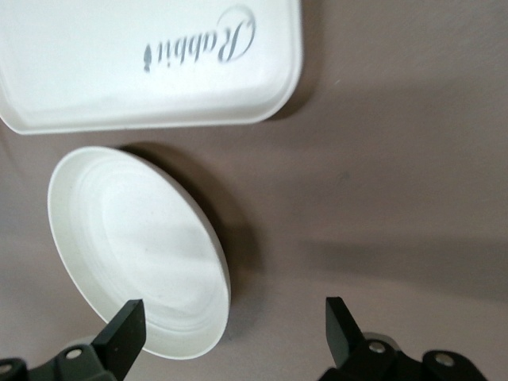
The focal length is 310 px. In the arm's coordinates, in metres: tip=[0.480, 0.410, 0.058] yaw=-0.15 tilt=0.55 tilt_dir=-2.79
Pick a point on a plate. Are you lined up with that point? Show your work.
Plate: at (132, 236)
Where the gripper would land: (279, 249)
Error right in the image ≈ -0.144 m
Error up in the image ≈ -0.024 m (measured parallel to the ground, though from here the point appears above the landing spot)
Image right, in the arm's axes = (cos(yaw), sin(yaw)) = (cos(-0.15), sin(-0.15)) = (0.989, -0.149)
Image up, in the arm's axes = (-sin(yaw), cos(yaw)) = (0.149, 0.989)
Move = error right · image right + error up · image up = -0.144 · (0.989, -0.149) + (-0.024) · (0.149, 0.989) = (-0.146, -0.002) m
Goal = tip + move = (0.480, 0.410) + (-0.146, -0.002) = (0.334, 0.408) m
Distance to move = √((-0.146)² + (-0.002)²) = 0.146 m
Lined up (within 0.02 m)? 0.146 ≥ 0.02, so no
